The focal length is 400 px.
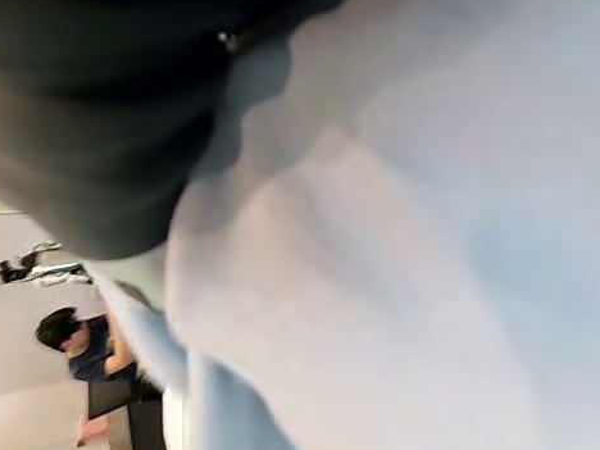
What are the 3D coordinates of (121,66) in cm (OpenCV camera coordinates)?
(-2.6, -2.4, 5.9)

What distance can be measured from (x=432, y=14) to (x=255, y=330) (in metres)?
0.062

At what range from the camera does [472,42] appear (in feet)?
0.198

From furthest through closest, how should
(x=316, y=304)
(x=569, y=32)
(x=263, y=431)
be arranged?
(x=263, y=431)
(x=316, y=304)
(x=569, y=32)

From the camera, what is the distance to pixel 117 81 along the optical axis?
6.1 cm

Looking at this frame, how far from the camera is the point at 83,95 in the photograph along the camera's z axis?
2.39 inches

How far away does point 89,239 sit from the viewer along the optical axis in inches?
3.30

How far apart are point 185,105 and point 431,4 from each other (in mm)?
42

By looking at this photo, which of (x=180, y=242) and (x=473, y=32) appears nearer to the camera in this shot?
(x=473, y=32)

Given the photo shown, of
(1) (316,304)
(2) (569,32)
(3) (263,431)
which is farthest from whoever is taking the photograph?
(3) (263,431)

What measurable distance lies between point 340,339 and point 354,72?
4.6 centimetres

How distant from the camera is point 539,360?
2.49 inches

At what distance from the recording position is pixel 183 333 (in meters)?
0.085

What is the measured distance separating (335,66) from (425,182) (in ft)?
0.081

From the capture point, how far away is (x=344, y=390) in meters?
0.076

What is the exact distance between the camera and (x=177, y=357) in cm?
9.9

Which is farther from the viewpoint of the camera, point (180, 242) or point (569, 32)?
point (180, 242)

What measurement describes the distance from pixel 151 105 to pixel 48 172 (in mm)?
23

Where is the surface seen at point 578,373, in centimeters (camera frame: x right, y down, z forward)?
(4.2, 2.2, 6.2)

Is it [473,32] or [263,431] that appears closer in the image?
[473,32]

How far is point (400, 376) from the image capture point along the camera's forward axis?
72 millimetres

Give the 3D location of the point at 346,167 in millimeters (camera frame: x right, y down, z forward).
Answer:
(8, -10, 69)

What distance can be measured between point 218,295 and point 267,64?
0.045m
